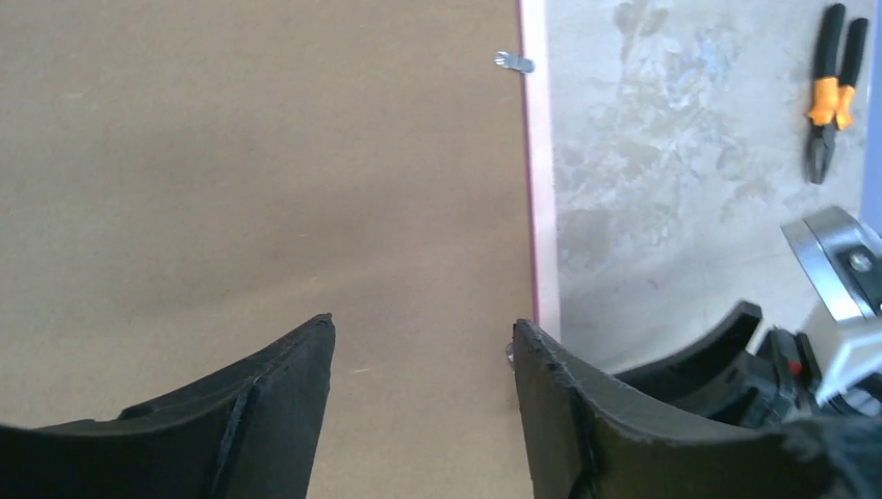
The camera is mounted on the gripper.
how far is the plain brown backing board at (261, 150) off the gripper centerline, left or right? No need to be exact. About 3 in to the left.
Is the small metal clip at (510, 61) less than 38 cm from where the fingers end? yes
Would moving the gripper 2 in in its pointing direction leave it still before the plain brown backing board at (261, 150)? yes
